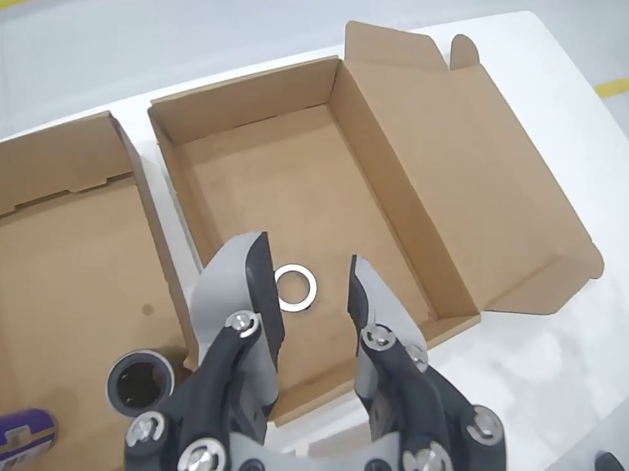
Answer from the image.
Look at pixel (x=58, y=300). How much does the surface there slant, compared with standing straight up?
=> 89 degrees.
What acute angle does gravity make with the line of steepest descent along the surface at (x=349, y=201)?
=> 89 degrees.
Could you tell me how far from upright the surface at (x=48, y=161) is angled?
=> 20 degrees.
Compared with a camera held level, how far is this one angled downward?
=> 69 degrees.
